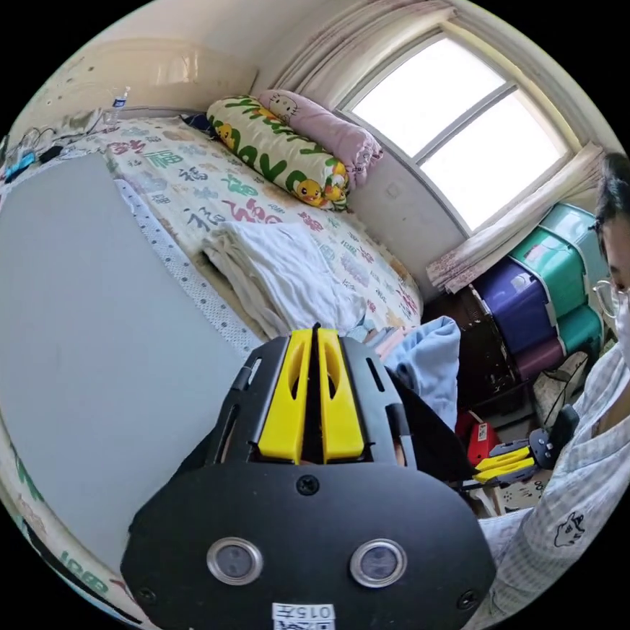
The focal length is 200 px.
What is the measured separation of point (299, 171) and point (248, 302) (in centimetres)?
82.7

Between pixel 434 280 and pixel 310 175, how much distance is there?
1.13 m

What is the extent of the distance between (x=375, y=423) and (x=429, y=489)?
0.03m

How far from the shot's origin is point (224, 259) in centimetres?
35.7

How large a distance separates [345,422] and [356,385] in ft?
0.06

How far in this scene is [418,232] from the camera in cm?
142.0

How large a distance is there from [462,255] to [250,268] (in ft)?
5.02

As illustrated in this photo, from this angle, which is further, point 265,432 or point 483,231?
point 483,231

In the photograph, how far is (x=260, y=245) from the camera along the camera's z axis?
14.74 inches

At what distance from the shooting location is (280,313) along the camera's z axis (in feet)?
1.17

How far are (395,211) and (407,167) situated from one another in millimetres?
380

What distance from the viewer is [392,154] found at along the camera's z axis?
1.20 m

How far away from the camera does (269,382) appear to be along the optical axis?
8.2 centimetres

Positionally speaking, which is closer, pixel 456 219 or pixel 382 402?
pixel 382 402

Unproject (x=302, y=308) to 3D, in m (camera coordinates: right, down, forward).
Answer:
(-0.025, -0.013, 0.386)

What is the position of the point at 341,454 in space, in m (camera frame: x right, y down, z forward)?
(0.009, 0.046, 0.057)

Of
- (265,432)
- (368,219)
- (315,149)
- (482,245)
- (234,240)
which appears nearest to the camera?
(265,432)

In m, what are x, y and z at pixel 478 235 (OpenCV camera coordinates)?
(1.253, -0.629, 1.196)

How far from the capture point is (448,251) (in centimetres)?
138.1

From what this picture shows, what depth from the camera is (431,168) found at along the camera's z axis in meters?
1.28

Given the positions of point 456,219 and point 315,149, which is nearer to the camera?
point 315,149

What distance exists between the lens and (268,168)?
32.90 inches

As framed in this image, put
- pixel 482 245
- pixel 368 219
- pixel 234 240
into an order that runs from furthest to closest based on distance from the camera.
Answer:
pixel 368 219
pixel 482 245
pixel 234 240
